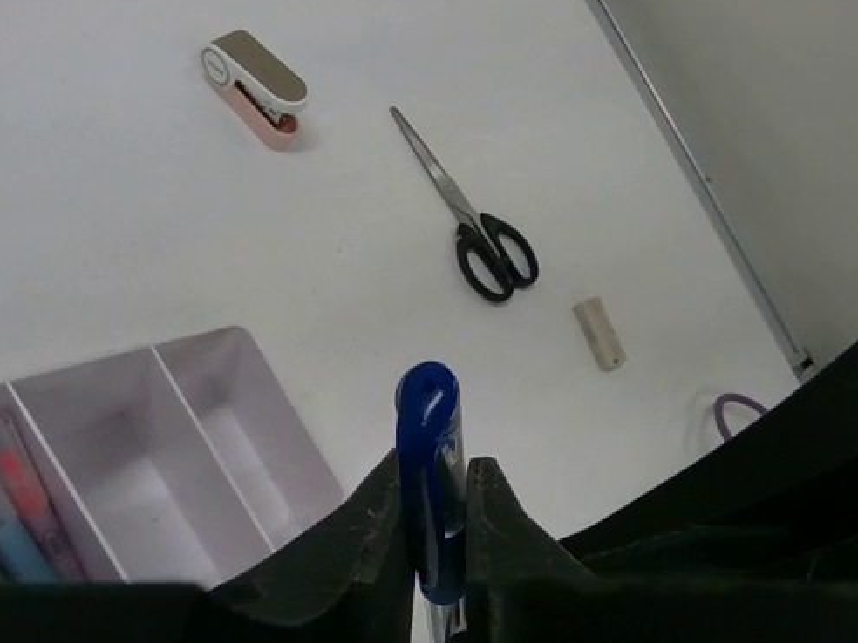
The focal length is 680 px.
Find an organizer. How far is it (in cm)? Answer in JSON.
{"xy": [255, 417], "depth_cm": 33.0}
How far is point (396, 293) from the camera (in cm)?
43.0
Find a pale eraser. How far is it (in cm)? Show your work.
Pixel: (599, 333)
Opposite edges: (584, 300), (615, 368)
Size in pixels = sqrt((615 - 584)**2 + (368 - 300)**2) = 75 px
Physical size ~ 5.6 cm
Distance = focal length * physical size / size in pixels = 680 * 5.6 / 75 = 50.8 cm
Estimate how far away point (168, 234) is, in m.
0.361
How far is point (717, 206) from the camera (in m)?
0.707
